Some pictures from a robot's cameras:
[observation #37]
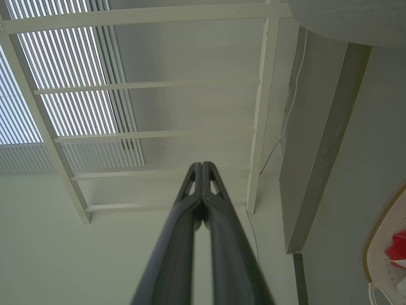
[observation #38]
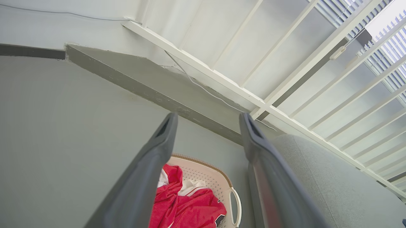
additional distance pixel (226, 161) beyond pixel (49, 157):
36.4 centimetres
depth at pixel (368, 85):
84.3 centimetres
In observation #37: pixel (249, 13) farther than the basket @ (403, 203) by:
25.6 centimetres
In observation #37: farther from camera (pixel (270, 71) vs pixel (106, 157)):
pixel (106, 157)
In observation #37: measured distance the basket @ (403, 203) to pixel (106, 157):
110.2 centimetres
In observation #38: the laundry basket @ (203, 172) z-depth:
52.9 centimetres
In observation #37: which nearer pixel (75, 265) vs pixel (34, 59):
pixel (34, 59)
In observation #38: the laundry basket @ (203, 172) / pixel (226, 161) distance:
28.5 centimetres
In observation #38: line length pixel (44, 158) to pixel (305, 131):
129.7 centimetres
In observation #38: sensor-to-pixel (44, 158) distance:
40.8 centimetres
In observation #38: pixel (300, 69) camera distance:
80.1 centimetres
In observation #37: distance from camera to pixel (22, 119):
105.4 centimetres
